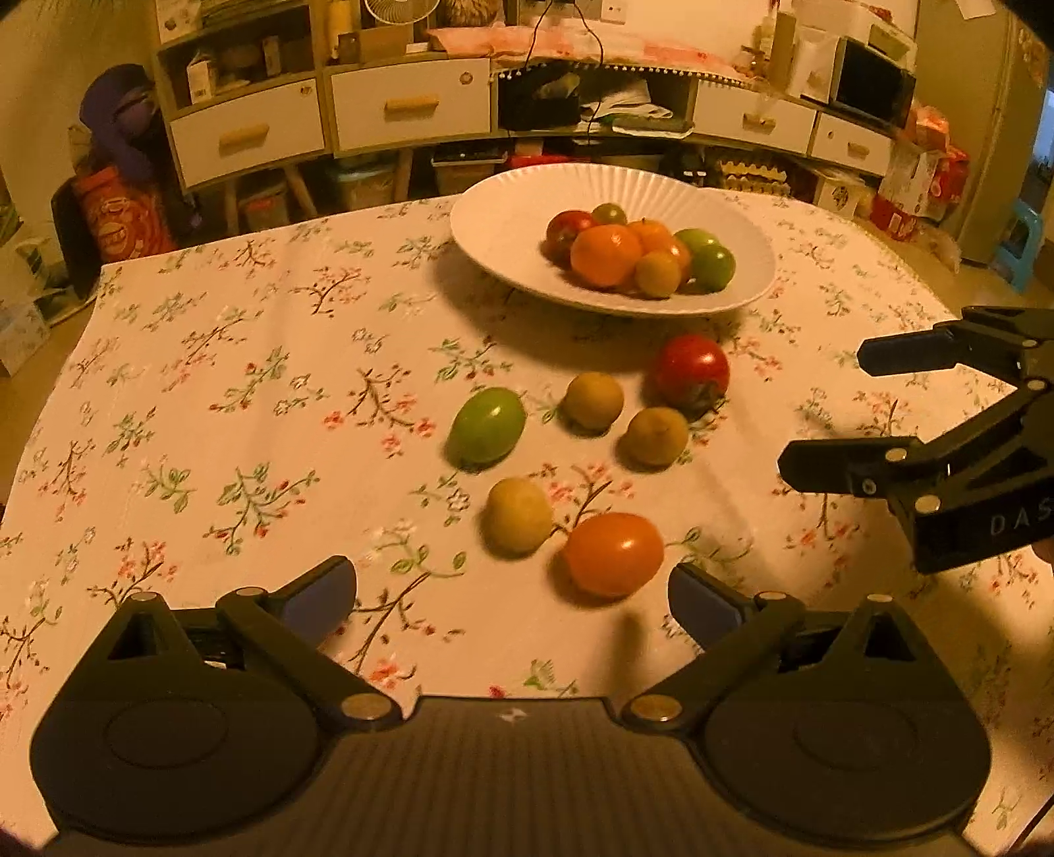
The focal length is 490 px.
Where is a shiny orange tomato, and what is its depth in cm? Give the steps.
Pixel: (614, 552)
Opposite edges: (568, 577), (658, 532)
Size in pixels = √((658 − 568)² + (577 − 532)²) = 101 px
Actual size ≈ 3.6 cm
Distance from the camera = focal length × actual size / size in pixels = 490 × 3.6 / 101 = 17.5 cm
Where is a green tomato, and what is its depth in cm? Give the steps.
Pixel: (486, 426)
Opposite edges: (465, 471), (507, 388)
Size in pixels = √((507 − 465)² + (471 − 388)²) = 93 px
Actual size ≈ 4.0 cm
Distance from the camera = focal length × actual size / size in pixels = 490 × 4.0 / 93 = 21.1 cm
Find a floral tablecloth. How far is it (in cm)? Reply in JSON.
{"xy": [231, 396], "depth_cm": 23.6}
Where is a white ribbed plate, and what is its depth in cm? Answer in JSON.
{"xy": [501, 218], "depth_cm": 31.0}
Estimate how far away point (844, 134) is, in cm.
109.0
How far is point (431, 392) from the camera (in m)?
0.24
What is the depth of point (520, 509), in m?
0.18
